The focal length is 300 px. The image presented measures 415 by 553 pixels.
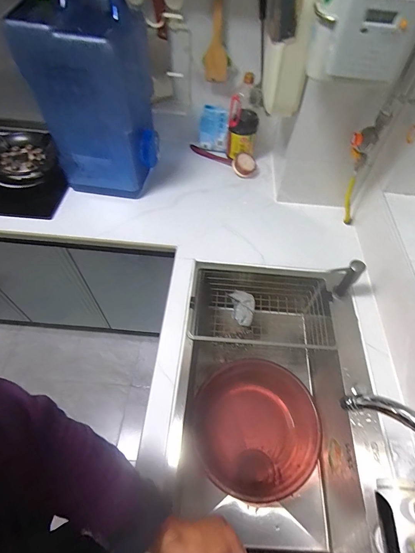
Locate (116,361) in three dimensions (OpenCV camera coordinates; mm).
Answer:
(-440, 421, 1465)

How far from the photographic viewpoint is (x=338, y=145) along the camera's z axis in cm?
83.4

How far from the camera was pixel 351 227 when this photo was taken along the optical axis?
927mm

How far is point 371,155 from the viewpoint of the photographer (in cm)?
86.1

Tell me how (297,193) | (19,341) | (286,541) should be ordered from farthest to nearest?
(19,341), (297,193), (286,541)

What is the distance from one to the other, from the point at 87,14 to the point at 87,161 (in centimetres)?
39.4

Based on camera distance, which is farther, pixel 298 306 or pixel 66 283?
pixel 66 283

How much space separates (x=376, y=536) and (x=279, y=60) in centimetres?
97.8

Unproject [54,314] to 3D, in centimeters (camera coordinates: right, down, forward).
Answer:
(-95.4, 24.3, 191.2)

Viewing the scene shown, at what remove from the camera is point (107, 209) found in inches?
36.81

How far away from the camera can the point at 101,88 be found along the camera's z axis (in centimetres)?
77.8

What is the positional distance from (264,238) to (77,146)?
68.4 cm

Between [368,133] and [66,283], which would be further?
[66,283]

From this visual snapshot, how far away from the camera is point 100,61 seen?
2.314 feet

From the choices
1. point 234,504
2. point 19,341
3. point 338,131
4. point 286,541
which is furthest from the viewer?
point 19,341

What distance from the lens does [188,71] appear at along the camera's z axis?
0.995 metres

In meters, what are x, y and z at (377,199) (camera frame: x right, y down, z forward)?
(0.475, -0.212, 0.811)

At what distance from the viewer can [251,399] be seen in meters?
0.806

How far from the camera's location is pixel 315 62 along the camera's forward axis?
24.21 inches

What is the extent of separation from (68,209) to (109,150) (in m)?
0.244

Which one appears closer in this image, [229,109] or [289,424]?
[289,424]

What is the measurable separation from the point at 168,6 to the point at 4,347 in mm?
1586

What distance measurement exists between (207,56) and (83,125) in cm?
43.6
